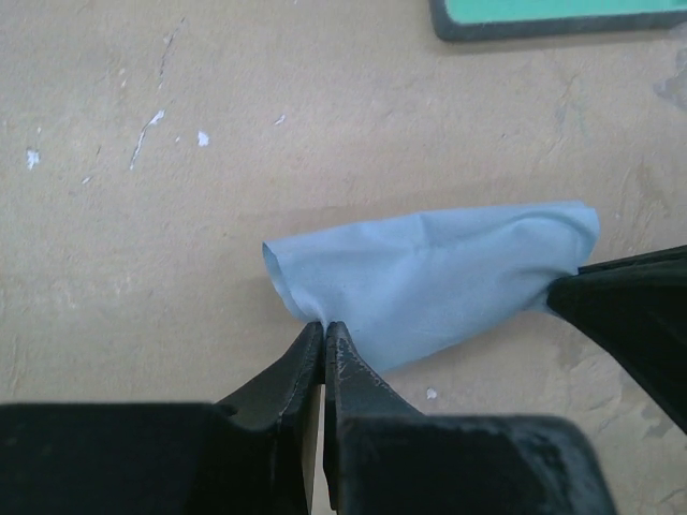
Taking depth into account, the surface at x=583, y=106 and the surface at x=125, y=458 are 0.268 meters apart.
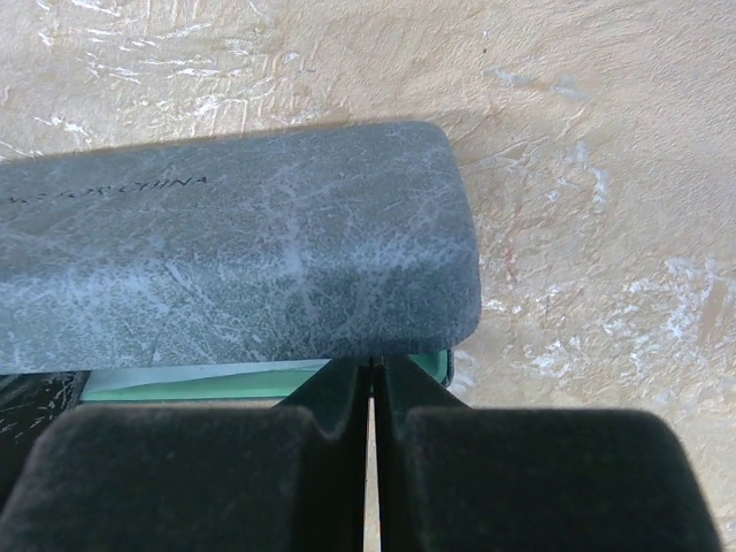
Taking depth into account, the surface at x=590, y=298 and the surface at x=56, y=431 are 0.145 meters apart.
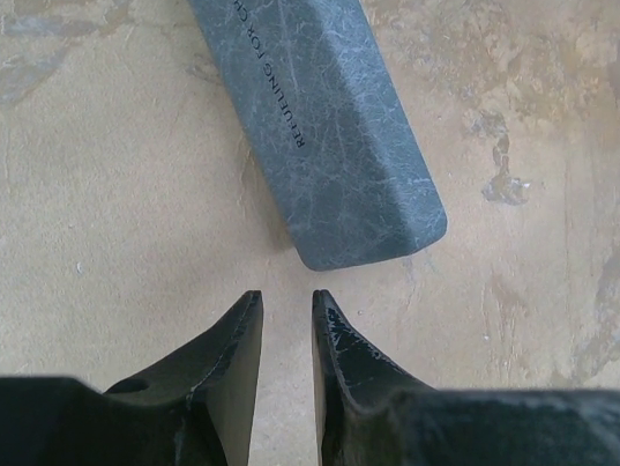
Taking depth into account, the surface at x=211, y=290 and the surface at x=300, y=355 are 0.050 meters apart.
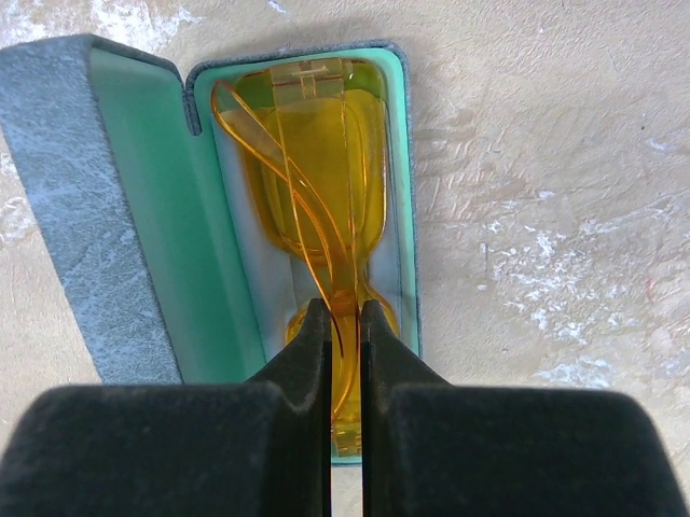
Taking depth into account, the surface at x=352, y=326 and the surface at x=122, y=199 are 0.084 meters apart.
